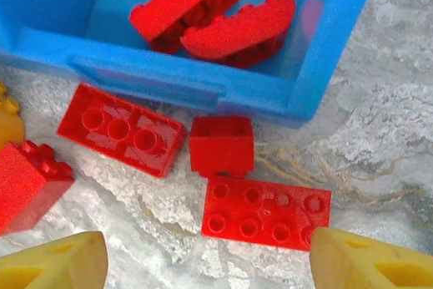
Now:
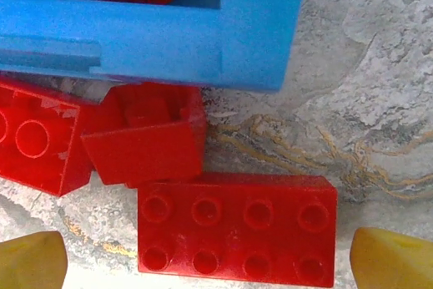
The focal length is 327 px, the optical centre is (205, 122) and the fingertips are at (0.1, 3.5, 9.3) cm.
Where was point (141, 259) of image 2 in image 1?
[208, 223]
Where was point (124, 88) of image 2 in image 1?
[203, 116]
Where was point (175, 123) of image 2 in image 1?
[245, 137]
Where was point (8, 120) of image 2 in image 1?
[131, 128]
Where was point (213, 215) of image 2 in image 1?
[256, 199]
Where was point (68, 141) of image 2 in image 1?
[169, 144]
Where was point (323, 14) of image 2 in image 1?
[326, 91]
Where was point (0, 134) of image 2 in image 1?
[123, 135]
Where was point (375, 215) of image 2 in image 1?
[352, 219]
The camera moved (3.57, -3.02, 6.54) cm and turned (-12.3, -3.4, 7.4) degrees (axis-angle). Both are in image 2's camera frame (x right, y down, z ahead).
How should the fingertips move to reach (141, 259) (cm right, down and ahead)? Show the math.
Same point in image 1: (208, 223)
Lens distortion: small
With the camera's turn undone = (208, 223) rotated by (12.3, 3.4, -7.4) degrees = (235, 148)
Disparity in y = 148 - 259 = -111 px
Pixels from centre = 148 - 122 = 26 px
Depth = (focal length · move down - pixels from centre · move ahead) / disparity = (327 · (-3.02) - 26 · 6.54) / (-111) = (-987.54 - 170.04) / (-111) = -1157.58 / (-111) = 10.4 cm
Right of the camera = (x - centre x) · depth / focal length = (141 - 205) · 10.4 / 327 = -2.0 cm
Down from the camera = (y - centre y) · depth / focal length = (259 - 122) · 10.4 / 327 = 4.4 cm
From the fingertips = (right, down, depth) - fingertips = (-2.0, 4.4, 10.4) - (0.1, 3.5, 9.3) = (-2.1, 0.9, 1.1) cm
Would the fingertips close on that exact spot? maybe
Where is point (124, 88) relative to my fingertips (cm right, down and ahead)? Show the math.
Same point in image 1: (203, 116)
Lens distortion: small
With the camera's turn undone = (203, 116) rotated by (12.3, 3.4, -7.4) degrees = (217, 44)
Disparity in x = 217 - 124 = 93 px
Pixels from centre = 217 - 205 = 12 px
Depth = (focal length · move right - pixels from centre · move ahead) / disparity = (327 · 3.57 - 12 · 6.54) / 93 = (1167.39 - 78.48) / 93 = 1088.91 / 93 = 11.7 cm
Right of the camera = (x - centre x) · depth / focal length = (124 - 205) · 11.7 / 327 = -2.9 cm
Down from the camera = (y - centre y) · depth / focal length = (88 - 122) · 11.7 / 327 = -1.2 cm
From the fingertips = (right, down, depth) - fingertips = (-2.9, -1.2, 11.7) - (0.1, 3.5, 9.3) = (-3.0, -4.7, 2.4) cm
Would the fingertips close on that exact spot? no
